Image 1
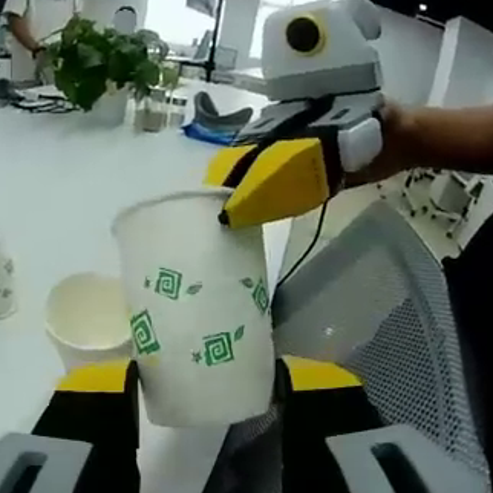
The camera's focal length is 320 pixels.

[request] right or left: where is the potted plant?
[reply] left
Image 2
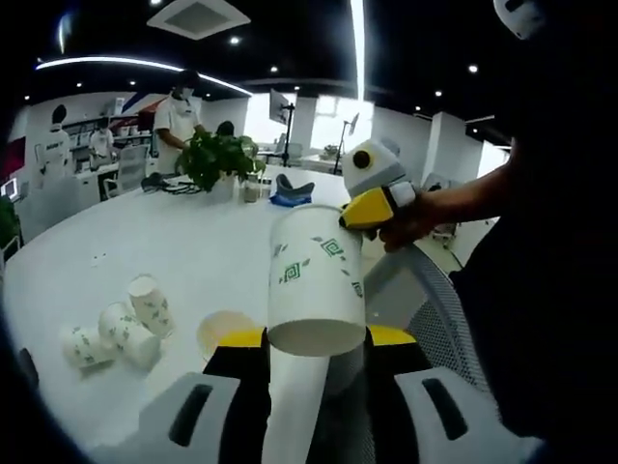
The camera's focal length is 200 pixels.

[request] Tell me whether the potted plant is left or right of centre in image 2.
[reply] left
